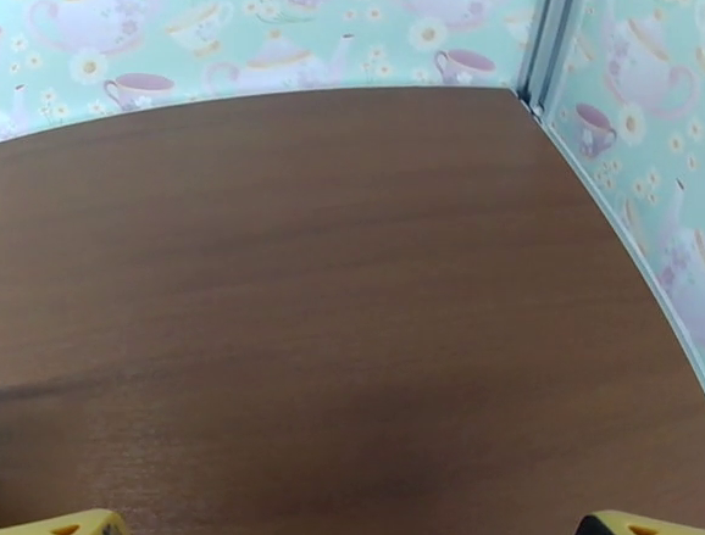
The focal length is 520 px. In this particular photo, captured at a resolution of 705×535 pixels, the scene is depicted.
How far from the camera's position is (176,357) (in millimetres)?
256

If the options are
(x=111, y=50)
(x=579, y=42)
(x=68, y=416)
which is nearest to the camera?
(x=68, y=416)

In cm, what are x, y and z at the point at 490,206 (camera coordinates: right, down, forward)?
(9.7, -4.3, 35.2)

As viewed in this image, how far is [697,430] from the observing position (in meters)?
0.240

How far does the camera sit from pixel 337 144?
0.388 m

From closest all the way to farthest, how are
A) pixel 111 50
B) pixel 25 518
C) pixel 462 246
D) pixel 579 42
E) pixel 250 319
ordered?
pixel 25 518
pixel 250 319
pixel 462 246
pixel 111 50
pixel 579 42

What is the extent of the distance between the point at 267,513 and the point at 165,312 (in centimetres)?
12.7

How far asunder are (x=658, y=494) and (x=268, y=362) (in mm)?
222

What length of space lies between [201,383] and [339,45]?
1.138ft

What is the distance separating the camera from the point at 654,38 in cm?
33.3

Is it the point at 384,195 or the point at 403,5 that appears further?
the point at 403,5

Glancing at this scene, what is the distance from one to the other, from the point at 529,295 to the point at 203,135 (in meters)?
0.271

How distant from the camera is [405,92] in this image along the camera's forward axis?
45.9 centimetres

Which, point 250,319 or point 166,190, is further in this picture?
point 166,190

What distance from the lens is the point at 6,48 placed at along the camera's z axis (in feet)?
1.185

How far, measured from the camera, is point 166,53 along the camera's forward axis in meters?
0.421

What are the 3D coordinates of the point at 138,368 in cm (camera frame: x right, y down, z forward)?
(-11.3, 5.2, 24.9)

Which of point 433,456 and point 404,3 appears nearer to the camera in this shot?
point 433,456

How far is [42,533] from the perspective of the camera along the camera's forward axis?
0.067m

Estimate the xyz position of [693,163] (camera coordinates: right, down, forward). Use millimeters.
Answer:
(259, -81, 319)

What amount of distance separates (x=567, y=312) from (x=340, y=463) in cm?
16.5

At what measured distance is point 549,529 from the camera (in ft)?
0.674

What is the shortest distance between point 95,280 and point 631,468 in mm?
325
